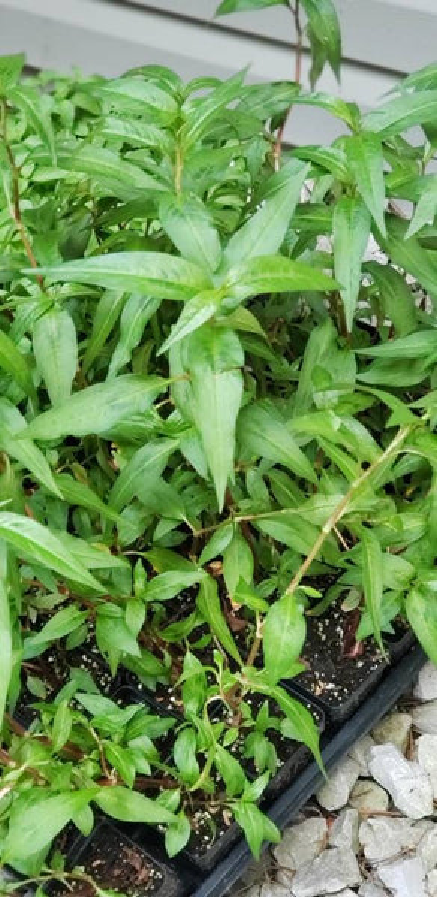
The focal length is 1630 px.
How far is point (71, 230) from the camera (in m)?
1.002
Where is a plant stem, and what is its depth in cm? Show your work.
Position in the image: (346, 504)
Edges: (286, 591), (409, 423)
Size in the image = √((409 − 286)² + (591 − 423)²) = 208 px
Real size ≈ 11.5 cm
Distance from the camera = focal length × real size ÷ size in the image = 1630 × 11.5 ÷ 208 = 90.1 cm
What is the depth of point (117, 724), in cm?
96.0
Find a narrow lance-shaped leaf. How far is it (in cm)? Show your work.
Position in the image: (216, 398)
Edges: (213, 328), (222, 507)
Size in the image = √((222 − 213)² + (507 − 328)²) = 179 px
Real size ≈ 8.9 cm
Distance from the camera = focal length × real size ÷ size in the image = 1630 × 8.9 ÷ 179 = 81.0 cm
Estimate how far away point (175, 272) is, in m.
0.824
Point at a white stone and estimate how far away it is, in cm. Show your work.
Position in the image: (401, 781)
Edges: (374, 746), (430, 815)
Size in the image = √((430 − 374)² + (815 − 746)²) = 89 px
Real size ≈ 5.8 cm
Distance from the camera = focal length × real size ÷ size in the image = 1630 × 5.8 ÷ 89 = 106.2 cm
